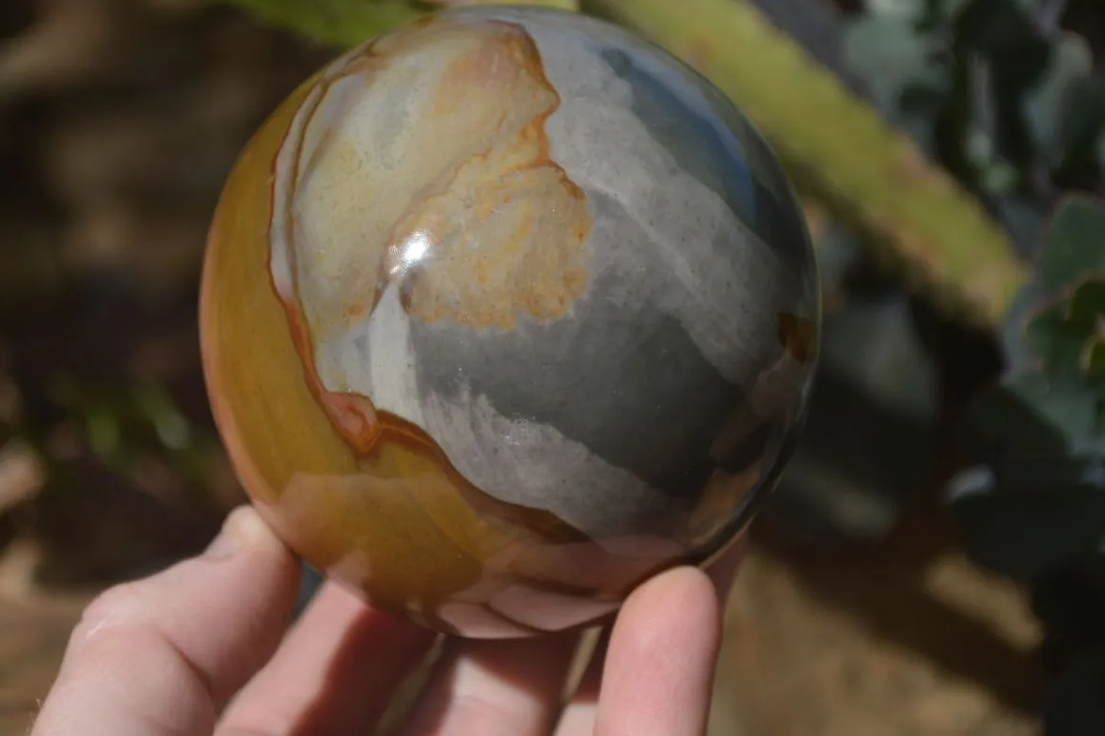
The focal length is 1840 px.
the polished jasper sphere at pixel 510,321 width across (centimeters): 8.5
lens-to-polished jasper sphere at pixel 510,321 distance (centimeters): 24.3
